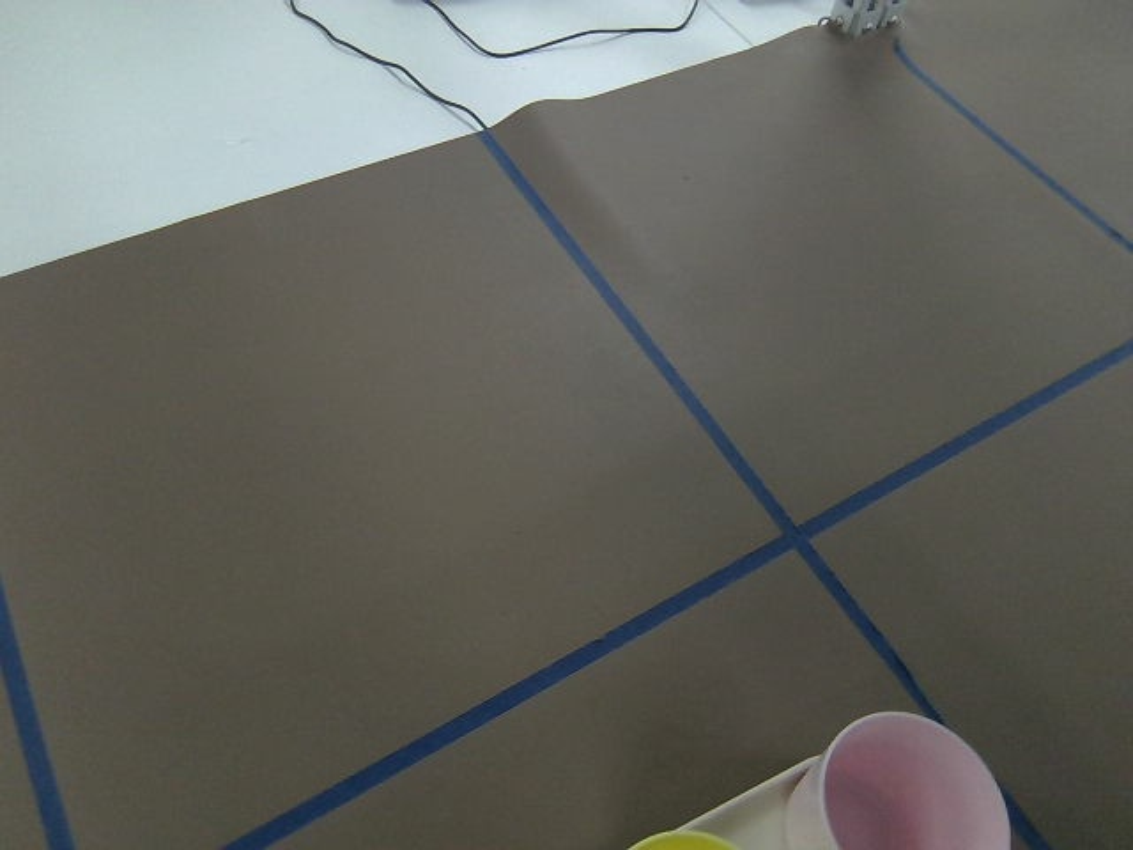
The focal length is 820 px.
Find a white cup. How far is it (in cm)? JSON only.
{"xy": [898, 783], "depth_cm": 39.7}
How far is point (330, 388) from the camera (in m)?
0.520
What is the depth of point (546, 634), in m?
0.444
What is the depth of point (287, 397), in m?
0.514
